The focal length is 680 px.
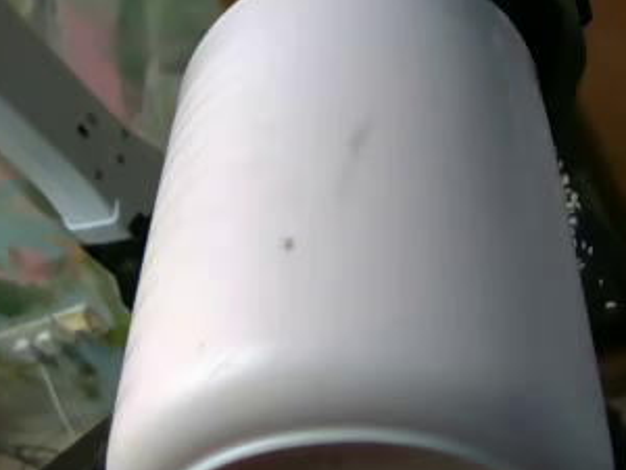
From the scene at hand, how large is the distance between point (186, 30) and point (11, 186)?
481 mm

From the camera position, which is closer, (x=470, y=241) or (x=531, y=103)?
(x=470, y=241)

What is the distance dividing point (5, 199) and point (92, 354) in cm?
48.1

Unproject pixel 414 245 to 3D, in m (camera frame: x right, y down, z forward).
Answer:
(0.011, 0.001, 0.075)

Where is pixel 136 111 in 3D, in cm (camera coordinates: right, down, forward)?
(-28.0, -19.7, 108.6)

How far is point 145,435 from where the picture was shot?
0.073 meters

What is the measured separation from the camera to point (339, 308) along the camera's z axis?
0.071m

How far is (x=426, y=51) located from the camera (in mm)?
91

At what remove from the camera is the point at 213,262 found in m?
0.078

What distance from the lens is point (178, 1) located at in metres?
0.965

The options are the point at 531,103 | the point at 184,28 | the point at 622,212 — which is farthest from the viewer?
the point at 184,28

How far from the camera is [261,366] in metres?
0.069

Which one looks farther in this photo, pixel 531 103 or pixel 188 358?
pixel 531 103

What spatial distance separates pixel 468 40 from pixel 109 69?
39.98 inches

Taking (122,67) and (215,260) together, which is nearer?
(215,260)

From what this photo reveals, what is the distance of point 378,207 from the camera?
7.7 centimetres

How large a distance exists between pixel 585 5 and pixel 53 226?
126.7 centimetres

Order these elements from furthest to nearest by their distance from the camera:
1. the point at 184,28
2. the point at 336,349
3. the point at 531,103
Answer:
the point at 184,28 → the point at 531,103 → the point at 336,349

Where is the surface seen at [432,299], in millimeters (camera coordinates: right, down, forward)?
(13, 7, 72)

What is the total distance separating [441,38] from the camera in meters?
0.093

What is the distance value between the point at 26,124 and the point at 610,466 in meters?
0.364

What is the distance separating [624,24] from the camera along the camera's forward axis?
61.2 cm

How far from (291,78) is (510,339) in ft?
0.141
